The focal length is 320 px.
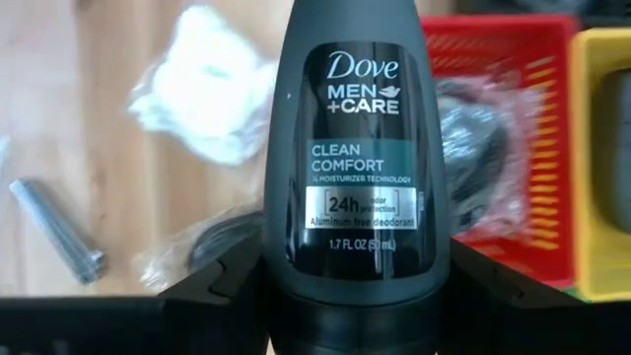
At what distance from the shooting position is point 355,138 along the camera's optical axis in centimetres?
7.1

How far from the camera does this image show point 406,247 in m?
0.07

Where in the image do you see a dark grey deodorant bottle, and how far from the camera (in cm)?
(356, 157), 7.1 cm

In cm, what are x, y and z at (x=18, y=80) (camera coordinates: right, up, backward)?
(-19.7, 6.5, -20.9)

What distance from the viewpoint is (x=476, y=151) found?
201mm

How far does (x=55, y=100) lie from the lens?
0.21 metres

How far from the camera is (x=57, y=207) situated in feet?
0.69

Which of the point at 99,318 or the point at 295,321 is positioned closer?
the point at 99,318

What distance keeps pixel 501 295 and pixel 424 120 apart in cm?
4.0

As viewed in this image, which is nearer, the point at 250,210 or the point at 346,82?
the point at 346,82

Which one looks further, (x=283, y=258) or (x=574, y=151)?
(x=574, y=151)

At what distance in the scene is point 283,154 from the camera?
7.8 cm

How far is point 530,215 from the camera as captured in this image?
0.21 metres

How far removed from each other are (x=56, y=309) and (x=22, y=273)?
25.0 centimetres

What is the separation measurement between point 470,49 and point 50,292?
0.32 metres

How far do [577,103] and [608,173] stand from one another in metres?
0.08

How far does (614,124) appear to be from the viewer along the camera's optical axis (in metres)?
0.20

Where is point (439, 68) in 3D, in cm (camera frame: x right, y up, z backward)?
(8.2, 7.4, -21.3)
